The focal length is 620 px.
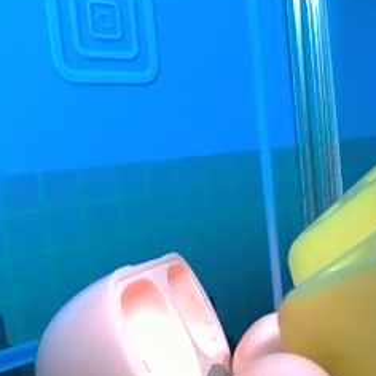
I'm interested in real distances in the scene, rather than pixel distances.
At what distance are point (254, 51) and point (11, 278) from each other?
37.3 cm

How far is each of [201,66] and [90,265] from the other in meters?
0.243

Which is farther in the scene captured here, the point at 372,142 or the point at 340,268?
the point at 372,142

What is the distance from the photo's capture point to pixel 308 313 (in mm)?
75

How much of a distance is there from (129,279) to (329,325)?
2.6 centimetres

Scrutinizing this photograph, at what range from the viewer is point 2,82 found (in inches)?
20.87

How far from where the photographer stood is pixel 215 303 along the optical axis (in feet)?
2.205

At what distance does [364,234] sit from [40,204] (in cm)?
46.0

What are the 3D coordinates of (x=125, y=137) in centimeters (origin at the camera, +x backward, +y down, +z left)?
(-60.4, -4.7, 5.8)

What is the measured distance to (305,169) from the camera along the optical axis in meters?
0.758

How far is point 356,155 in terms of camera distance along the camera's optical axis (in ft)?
2.425

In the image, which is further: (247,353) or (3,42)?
(3,42)

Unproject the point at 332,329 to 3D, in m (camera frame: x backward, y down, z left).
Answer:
(-0.072, 0.017, -0.017)

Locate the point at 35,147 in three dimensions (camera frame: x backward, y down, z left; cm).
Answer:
(-54.5, -3.3, 12.6)

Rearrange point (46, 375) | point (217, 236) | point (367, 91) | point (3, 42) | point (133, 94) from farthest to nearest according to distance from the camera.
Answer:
point (367, 91) → point (217, 236) → point (133, 94) → point (3, 42) → point (46, 375)

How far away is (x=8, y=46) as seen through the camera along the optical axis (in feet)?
1.753

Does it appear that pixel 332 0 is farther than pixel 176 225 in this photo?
Yes

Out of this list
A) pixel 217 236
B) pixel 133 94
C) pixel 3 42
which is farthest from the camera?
pixel 217 236

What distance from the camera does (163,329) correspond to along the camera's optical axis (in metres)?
0.083

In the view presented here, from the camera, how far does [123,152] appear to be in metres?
0.602

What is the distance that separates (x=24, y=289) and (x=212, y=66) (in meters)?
0.307

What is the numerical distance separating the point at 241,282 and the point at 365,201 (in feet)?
1.944

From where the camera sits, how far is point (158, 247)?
24.56 inches
